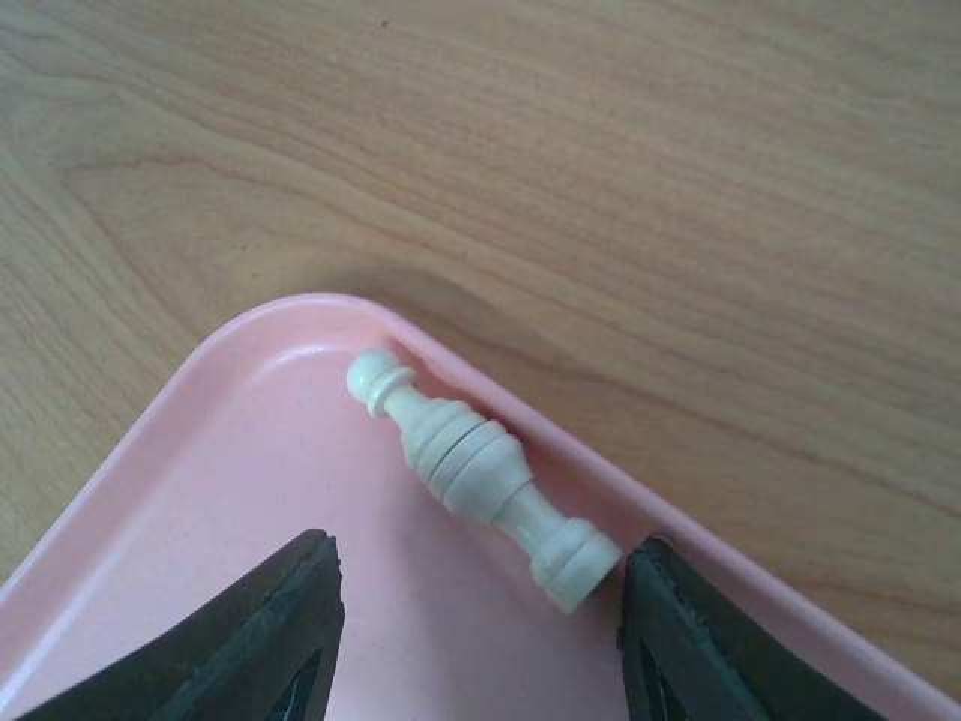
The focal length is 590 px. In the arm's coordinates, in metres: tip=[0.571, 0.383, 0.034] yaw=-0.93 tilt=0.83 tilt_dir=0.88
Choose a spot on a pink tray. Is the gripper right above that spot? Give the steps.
Pink tray: at (256, 449)
Where the gripper would land: (500, 568)
Offset right in the image ≈ -0.053 m
Offset up in the image ≈ 0.023 m
Image right, in the arm's axes = (cos(yaw), sin(yaw)) = (cos(-0.93), sin(-0.93)) = (0.598, -0.802)
Image up, in the arm's axes = (-sin(yaw), cos(yaw)) = (0.802, 0.598)
Move = offset right × image right + offset up × image up = -0.053 × (0.598, -0.802) + 0.023 × (0.802, 0.598) = (-0.013, 0.056) m
Target = tip + move = (0.571, 0.383) + (-0.013, 0.056) = (0.558, 0.439) m
Distance to move = √((-0.013)² + 0.056²) = 0.057 m
Lined up (within 0.02 m)? 0.057 ≥ 0.02, so no
